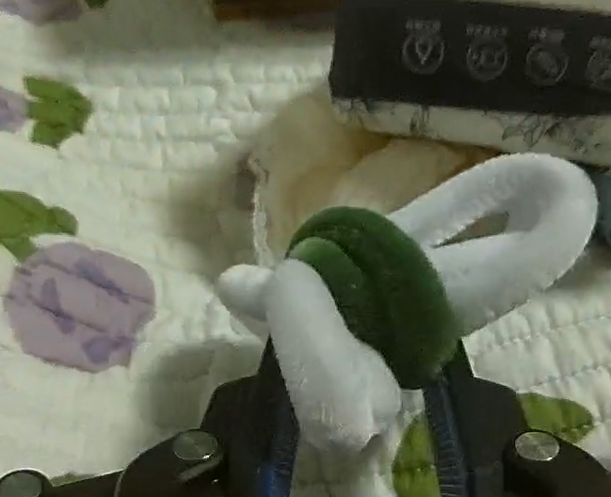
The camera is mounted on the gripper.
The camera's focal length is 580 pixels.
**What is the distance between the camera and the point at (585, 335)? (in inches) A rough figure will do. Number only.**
6

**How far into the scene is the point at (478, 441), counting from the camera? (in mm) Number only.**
81

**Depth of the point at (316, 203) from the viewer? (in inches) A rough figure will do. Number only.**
6

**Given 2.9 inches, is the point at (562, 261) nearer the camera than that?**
no

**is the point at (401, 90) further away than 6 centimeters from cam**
yes

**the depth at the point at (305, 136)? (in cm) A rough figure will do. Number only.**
17

